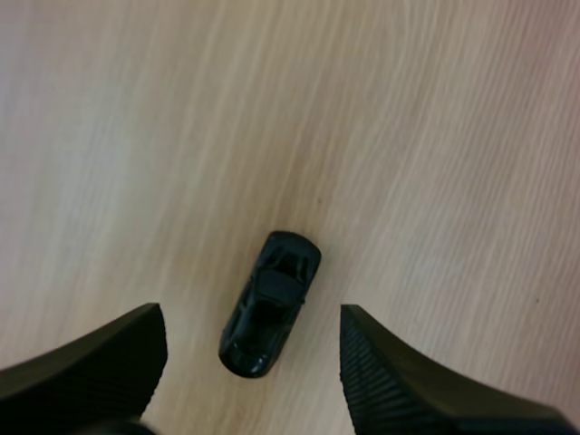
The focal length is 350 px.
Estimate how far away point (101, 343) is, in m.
0.09
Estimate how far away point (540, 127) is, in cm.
17.3
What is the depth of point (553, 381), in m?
0.18
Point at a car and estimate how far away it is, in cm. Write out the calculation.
Location: (269, 304)
Opposite edges: (236, 374), (301, 236)
Size in the image = √((301 − 236)² + (374 − 236)²) = 153 px
True size ≈ 7.2 cm
Depth = focal length × true size ÷ size in the image = 350 × 7.2 ÷ 153 = 16.5 cm
